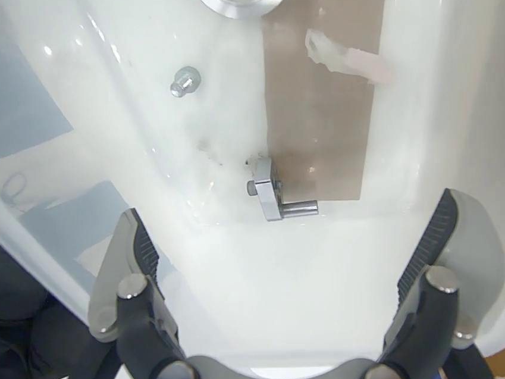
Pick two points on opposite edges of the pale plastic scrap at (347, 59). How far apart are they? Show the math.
True size: about 4.7 cm
Edges: (305, 43), (386, 75)
Apparent size = sqrt((386 - 305)^2 + (75 - 43)^2) = 87 px
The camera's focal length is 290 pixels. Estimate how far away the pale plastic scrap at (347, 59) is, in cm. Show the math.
Distance from the camera = focal length * true size / apparent size = 290 * 4.7 / 87 = 15.7 cm
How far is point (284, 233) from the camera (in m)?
0.227
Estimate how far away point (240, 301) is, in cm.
28.9
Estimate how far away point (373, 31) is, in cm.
14.1
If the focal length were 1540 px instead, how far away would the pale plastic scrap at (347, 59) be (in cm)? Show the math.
Distance from the camera = focal length * true size / apparent size = 1540 * 4.7 / 87 = 83.2 cm
